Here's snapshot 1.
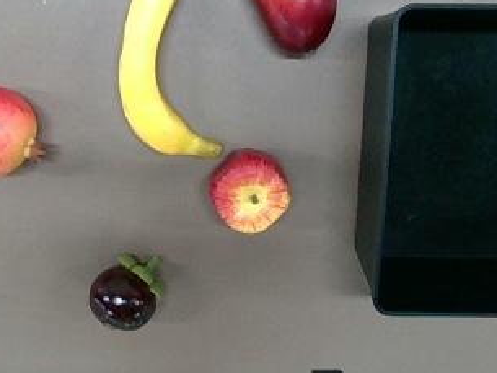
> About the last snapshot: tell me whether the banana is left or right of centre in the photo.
Left.
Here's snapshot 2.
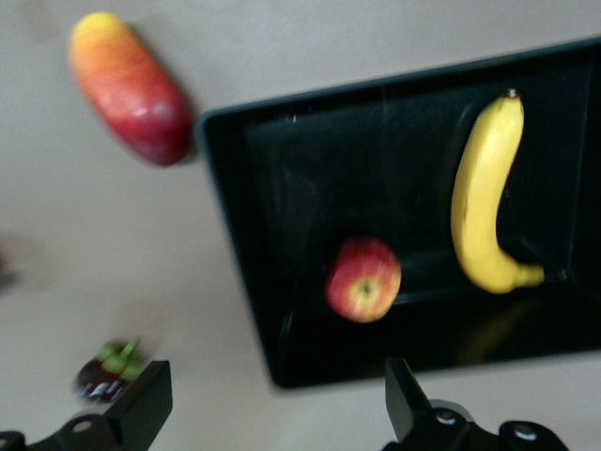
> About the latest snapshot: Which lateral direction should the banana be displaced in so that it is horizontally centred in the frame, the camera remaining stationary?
Left.
